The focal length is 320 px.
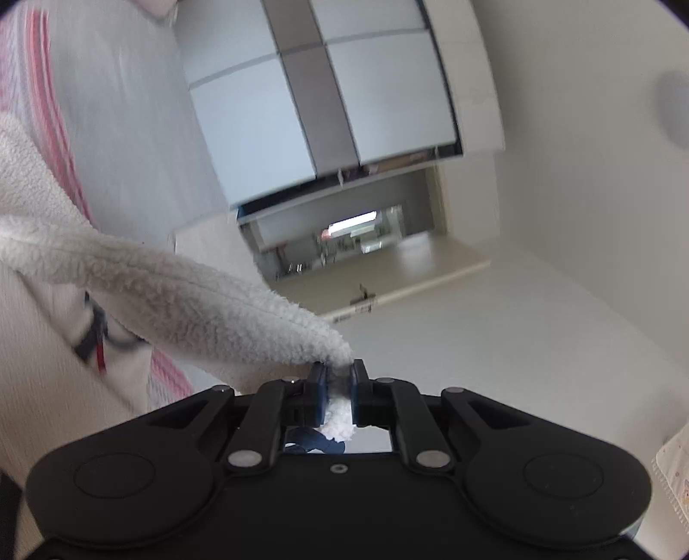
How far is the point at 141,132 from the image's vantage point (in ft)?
1.897

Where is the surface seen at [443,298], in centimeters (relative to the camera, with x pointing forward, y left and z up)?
(210.2, -73.0, -5.6)

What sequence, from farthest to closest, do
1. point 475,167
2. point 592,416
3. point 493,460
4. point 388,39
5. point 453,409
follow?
point 475,167, point 388,39, point 592,416, point 453,409, point 493,460

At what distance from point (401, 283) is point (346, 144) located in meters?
1.034

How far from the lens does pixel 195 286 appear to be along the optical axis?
11.7cm

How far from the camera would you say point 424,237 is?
9.370 ft

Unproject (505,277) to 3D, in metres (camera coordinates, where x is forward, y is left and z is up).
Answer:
(2.123, -1.246, 0.096)

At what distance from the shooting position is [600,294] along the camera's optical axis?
1647mm

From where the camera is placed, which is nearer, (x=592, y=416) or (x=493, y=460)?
(x=493, y=460)

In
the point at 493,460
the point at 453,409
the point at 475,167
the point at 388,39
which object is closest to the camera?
the point at 493,460

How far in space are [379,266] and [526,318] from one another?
48.78 inches

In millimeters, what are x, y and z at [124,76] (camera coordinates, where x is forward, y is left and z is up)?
(498, 503, 508)

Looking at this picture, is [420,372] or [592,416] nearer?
[592,416]

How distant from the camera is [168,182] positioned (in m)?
0.701

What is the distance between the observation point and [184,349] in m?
0.129

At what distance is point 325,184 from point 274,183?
33.6cm

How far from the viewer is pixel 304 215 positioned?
361.4 centimetres

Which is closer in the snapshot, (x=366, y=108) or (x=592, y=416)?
(x=592, y=416)

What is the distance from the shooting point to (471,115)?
6.198ft

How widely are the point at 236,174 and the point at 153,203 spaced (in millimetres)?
1361

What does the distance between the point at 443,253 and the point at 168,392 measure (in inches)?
93.66

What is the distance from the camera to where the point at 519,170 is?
6.953 feet

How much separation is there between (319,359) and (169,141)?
2.951 feet
